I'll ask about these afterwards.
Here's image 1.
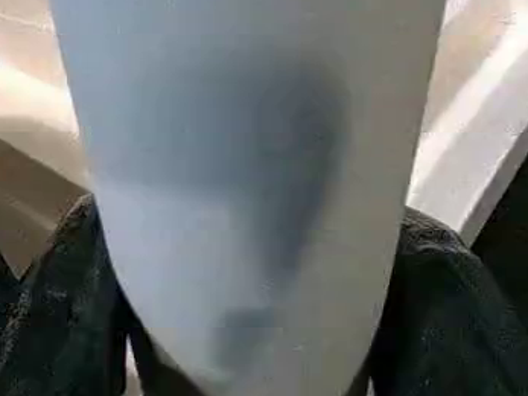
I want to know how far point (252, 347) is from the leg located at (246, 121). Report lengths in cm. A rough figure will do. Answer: 3cm
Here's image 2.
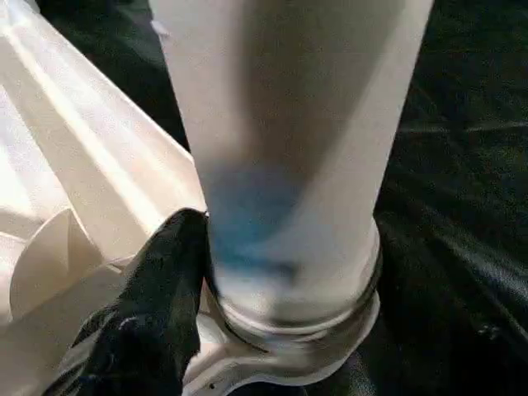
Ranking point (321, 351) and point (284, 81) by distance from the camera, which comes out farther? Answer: Point (321, 351)
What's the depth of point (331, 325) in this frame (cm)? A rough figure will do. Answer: 10cm
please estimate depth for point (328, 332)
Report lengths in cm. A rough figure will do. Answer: 10cm
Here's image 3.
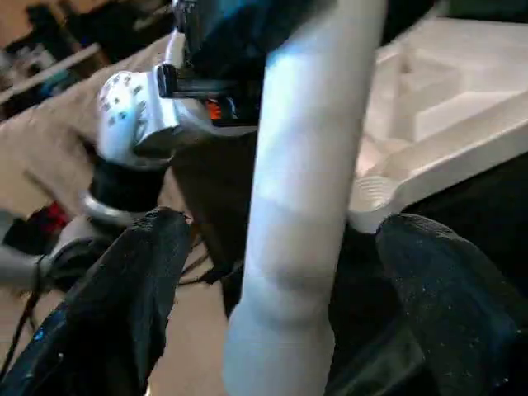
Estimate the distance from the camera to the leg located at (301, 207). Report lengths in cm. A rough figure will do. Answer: 8cm
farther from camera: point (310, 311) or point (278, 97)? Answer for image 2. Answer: Point (310, 311)
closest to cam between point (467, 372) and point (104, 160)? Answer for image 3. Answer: Point (467, 372)
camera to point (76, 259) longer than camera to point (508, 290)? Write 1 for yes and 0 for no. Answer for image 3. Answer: 1
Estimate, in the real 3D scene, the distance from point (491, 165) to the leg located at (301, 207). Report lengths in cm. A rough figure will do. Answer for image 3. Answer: 36cm
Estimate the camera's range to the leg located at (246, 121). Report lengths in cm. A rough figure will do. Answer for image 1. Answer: 5cm
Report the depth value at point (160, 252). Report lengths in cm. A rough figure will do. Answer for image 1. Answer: 6cm
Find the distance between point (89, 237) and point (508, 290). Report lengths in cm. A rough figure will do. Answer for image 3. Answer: 29cm
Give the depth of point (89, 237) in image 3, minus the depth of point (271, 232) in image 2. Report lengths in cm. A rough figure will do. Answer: 20cm
